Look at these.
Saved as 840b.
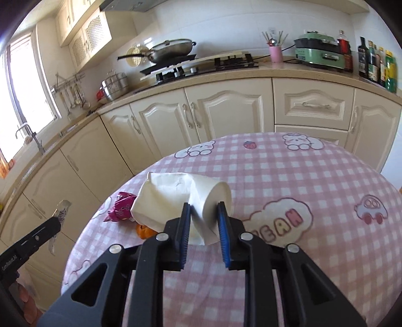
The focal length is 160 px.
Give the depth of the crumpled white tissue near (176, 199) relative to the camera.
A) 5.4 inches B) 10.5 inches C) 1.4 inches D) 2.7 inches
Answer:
A
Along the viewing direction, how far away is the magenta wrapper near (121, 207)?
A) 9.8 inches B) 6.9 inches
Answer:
B
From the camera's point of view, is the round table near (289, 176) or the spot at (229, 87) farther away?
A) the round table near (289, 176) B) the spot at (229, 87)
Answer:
B
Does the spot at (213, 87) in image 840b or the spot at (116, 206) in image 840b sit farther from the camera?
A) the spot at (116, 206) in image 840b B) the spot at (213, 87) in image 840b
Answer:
B
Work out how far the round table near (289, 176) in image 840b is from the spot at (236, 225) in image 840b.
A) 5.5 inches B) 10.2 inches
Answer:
A
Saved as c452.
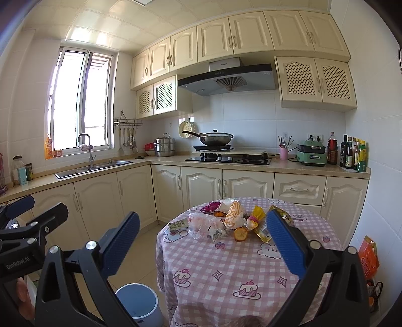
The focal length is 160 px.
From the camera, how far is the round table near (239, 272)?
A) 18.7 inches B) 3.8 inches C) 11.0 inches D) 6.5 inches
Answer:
C
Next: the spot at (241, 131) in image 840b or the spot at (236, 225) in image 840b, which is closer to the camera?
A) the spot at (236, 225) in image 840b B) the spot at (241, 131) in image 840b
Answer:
A
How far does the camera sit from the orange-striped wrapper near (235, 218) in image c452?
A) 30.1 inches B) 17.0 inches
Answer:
B
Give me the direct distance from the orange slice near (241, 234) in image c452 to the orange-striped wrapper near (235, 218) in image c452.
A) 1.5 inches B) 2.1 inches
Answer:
B
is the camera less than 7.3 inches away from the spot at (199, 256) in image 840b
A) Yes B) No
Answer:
A
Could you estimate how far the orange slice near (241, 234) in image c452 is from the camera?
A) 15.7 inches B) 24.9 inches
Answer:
A
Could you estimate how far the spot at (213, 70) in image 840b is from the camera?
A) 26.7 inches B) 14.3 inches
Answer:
A
